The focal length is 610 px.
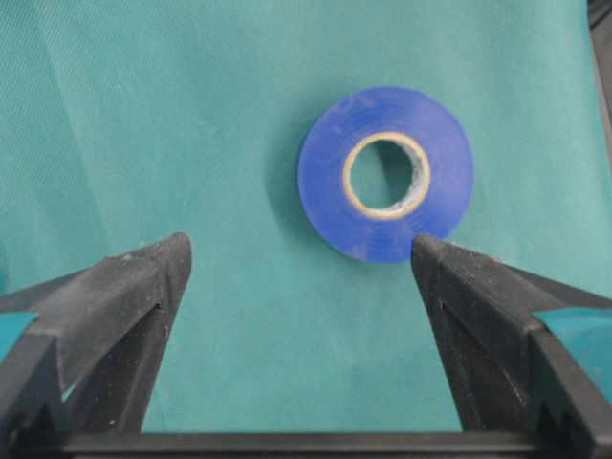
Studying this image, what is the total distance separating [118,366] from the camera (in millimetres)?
136

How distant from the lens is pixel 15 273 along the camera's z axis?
0.28m

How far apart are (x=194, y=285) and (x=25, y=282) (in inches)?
2.96

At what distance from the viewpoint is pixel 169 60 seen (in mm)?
271

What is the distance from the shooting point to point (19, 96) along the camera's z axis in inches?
10.52

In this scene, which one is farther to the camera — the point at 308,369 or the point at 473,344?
the point at 308,369

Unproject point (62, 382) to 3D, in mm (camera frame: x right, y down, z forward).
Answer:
(-38, 25, 98)

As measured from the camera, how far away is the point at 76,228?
10.81 inches

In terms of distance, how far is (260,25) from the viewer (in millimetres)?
272

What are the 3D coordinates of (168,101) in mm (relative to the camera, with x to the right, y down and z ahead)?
(-57, -54, 272)

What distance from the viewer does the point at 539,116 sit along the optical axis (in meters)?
0.28

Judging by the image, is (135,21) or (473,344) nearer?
(473,344)

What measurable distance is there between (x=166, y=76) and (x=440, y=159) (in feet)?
0.41

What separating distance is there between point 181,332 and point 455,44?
180 millimetres

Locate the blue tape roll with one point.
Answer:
[384, 175]

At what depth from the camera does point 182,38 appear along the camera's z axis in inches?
10.63
